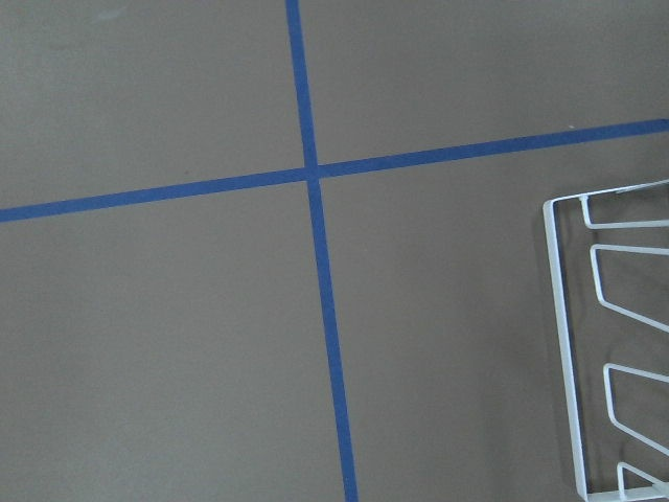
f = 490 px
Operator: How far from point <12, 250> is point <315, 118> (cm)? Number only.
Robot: 26.7
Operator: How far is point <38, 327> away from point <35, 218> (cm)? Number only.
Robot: 8.9
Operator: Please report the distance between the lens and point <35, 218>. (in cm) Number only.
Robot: 38.9
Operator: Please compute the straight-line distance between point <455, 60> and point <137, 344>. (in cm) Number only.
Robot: 33.4
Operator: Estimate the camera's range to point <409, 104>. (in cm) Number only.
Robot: 37.3
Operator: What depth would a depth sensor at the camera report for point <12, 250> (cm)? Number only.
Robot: 39.1
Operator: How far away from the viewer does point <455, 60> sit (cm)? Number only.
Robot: 37.1
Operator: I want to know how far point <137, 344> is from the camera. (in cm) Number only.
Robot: 38.7
